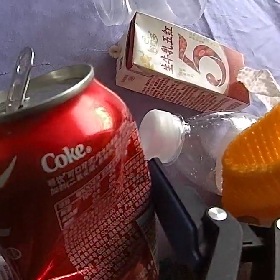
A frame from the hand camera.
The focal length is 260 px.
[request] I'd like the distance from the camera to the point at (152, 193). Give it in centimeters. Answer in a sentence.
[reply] The distance from the camera to the point at (152, 193) is 11.0cm.
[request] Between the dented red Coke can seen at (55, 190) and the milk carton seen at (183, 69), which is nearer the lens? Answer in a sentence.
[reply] Between the milk carton seen at (183, 69) and the dented red Coke can seen at (55, 190), the lens is nearest to the dented red Coke can.
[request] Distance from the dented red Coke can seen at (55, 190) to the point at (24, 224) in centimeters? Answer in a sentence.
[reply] Taking depth into account, the point at (24, 224) and the dented red Coke can seen at (55, 190) are 1.6cm apart.
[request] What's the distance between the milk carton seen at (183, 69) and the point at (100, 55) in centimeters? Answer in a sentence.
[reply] The 3D distance between the milk carton seen at (183, 69) and the point at (100, 55) comes to 6.8cm.
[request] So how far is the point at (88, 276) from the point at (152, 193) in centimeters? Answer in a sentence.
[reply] As the crow flies, the point at (88, 276) to the point at (152, 193) is 4.3cm.
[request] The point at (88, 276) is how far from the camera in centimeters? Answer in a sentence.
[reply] The camera sees the point at (88, 276) at a depth of 8.6cm.
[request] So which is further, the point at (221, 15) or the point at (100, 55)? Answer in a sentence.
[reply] Out of the point at (221, 15) and the point at (100, 55), the one further from the camera is the point at (221, 15).
